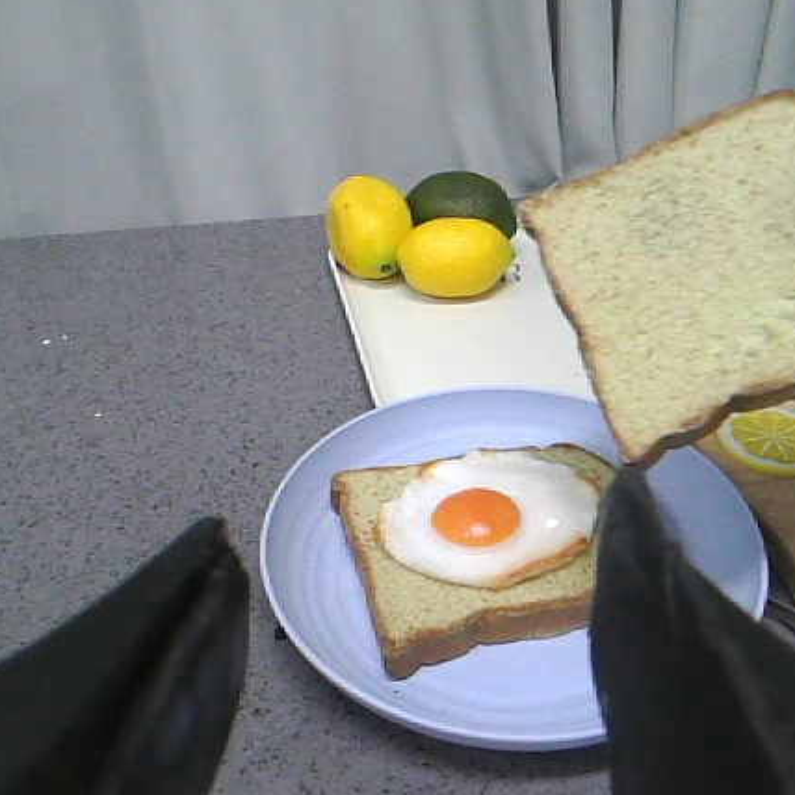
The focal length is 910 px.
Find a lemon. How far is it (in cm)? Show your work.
Pixel: (368, 218)
Edges: (351, 274), (380, 179)
Span in pixels = sqrt((380 - 351)^2 + (274 - 179)^2) = 99 px
True span ≈ 7.2 cm
Distance = focal length * true span / span in pixels = 910 * 7.2 / 99 = 66.2 cm
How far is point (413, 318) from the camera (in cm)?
64.7
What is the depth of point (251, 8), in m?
0.694
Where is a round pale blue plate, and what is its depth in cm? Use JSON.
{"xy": [517, 697], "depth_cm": 37.1}
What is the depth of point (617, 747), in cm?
10.9
